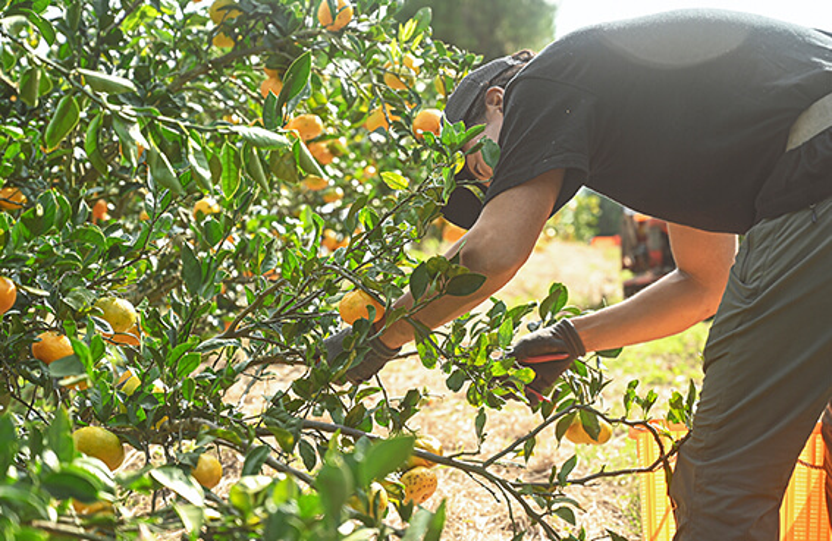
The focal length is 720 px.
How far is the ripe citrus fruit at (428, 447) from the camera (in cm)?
130.7
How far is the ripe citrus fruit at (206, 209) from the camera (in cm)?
187.3
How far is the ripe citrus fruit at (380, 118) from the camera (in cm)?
179.6
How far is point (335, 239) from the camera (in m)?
2.544
